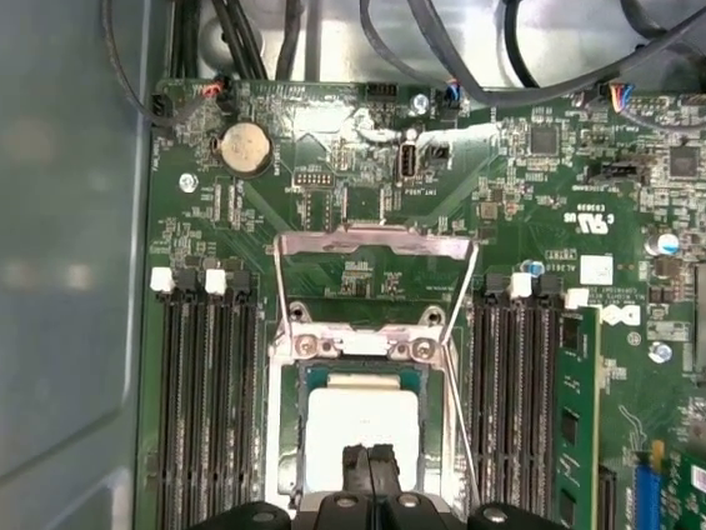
[request] How far is the cpu seen at (361,413) to the motherboard seen at (354,168)? A rough figure will do.
[reply] 10 cm
[request] How far is the spot at (621,174) to the spot at (315,300)? A rough figure will do.
[reply] 13 cm
[request] How far is the spot at (275,486) to the spot at (161,491)? A rough figure will do.
[reply] 5 cm
